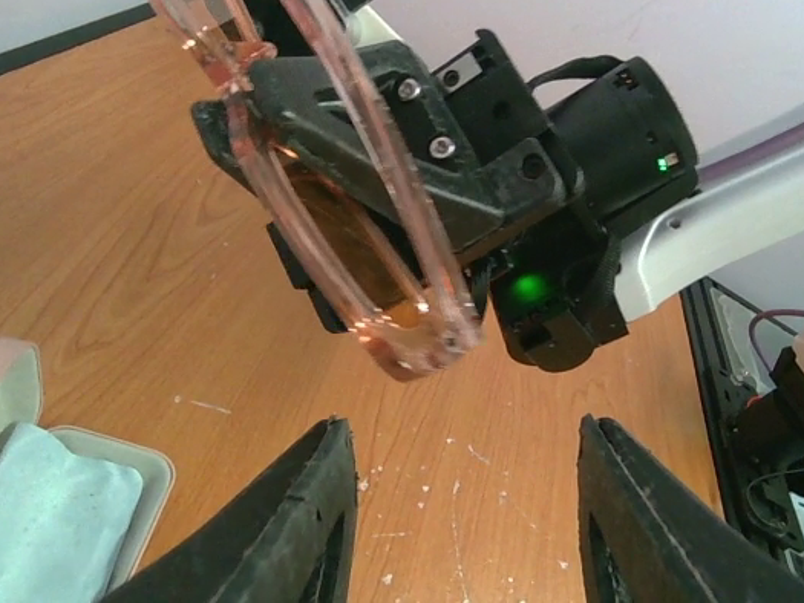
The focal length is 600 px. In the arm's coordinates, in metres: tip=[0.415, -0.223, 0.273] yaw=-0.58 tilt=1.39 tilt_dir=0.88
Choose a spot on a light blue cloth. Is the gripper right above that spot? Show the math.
Light blue cloth: pixel (52, 510)
Where the gripper would land: below the image
Error right in the image ~ -0.081 m
Error up in the image ~ 0.088 m
Image right, in the arm's axes = (cos(yaw), sin(yaw)) = (cos(-0.58), sin(-0.58)) = (0.836, -0.548)
Image up, in the arm's axes = (-sin(yaw), cos(yaw)) = (0.548, 0.836)
Move = error right * image right + error up * image up = -0.081 * (0.836, -0.548) + 0.088 * (0.548, 0.836) = (-0.019, 0.118) m
New position = tip + move = (0.415, -0.223) + (-0.019, 0.118) = (0.396, -0.105) m
Distance to move = sqrt((-0.019)**2 + 0.118**2) = 0.120 m
Lined up (within 0.02 m)? 0.120 >= 0.02, so no
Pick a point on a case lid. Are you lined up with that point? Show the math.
Case lid: pixel (8, 384)
Where the gripper would land: below the image
Error right in the image ~ -0.114 m
Error up in the image ~ 0.107 m
Image right, in the arm's axes = (cos(yaw), sin(yaw)) = (cos(-0.58), sin(-0.58)) = (0.836, -0.548)
Image up, in the arm's axes = (-sin(yaw), cos(yaw)) = (0.548, 0.836)
Move = error right * image right + error up * image up = -0.114 * (0.836, -0.548) + 0.107 * (0.548, 0.836) = (-0.037, 0.152) m
New position = tip + move = (0.415, -0.223) + (-0.037, 0.152) = (0.378, -0.071) m
Distance to move = sqrt((-0.037)**2 + 0.152**2) = 0.156 m
Lined up (within 0.02 m)? 0.156 >= 0.02, so no
